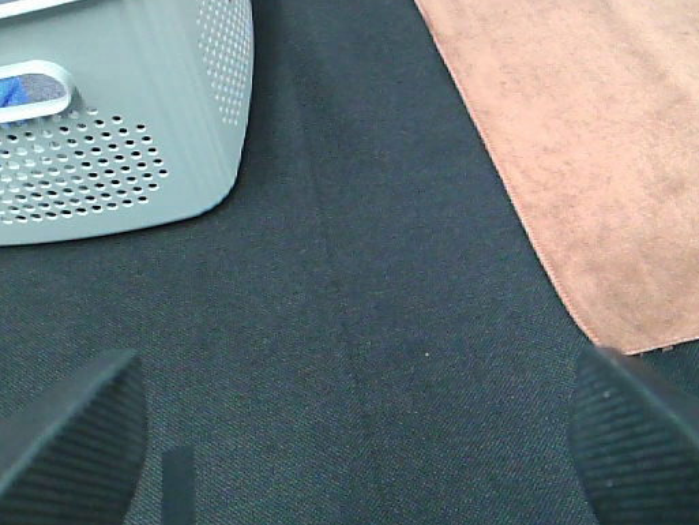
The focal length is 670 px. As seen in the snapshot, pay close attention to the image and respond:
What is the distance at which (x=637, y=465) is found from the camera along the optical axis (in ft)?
0.325

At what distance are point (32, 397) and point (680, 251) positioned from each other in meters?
0.408

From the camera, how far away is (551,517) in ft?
1.122

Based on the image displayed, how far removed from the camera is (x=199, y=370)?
41.4cm

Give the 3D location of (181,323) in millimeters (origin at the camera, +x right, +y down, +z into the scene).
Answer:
(-107, 39, 435)

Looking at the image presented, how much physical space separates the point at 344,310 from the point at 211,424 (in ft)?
0.338

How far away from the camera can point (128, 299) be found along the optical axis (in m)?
0.451

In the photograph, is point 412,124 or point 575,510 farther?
point 412,124

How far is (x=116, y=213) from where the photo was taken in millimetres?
462

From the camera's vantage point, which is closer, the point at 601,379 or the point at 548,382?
the point at 601,379

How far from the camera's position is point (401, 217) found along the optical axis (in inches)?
18.33

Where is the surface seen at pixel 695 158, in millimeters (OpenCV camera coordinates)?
(241, -72, 465)

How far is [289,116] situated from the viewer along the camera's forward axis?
541 millimetres

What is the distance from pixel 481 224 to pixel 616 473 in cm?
35.7

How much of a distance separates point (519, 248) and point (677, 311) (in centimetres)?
9.8

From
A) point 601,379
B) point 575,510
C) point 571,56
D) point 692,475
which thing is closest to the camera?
point 692,475

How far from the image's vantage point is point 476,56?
0.558 meters

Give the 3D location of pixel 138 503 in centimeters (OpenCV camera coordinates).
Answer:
(-11.2, 12.8, 37.1)

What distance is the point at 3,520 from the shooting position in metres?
0.077

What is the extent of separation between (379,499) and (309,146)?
270 millimetres

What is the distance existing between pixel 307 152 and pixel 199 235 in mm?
105

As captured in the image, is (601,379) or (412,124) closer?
(601,379)

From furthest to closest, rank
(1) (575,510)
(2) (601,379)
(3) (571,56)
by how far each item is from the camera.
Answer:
1. (3) (571,56)
2. (1) (575,510)
3. (2) (601,379)
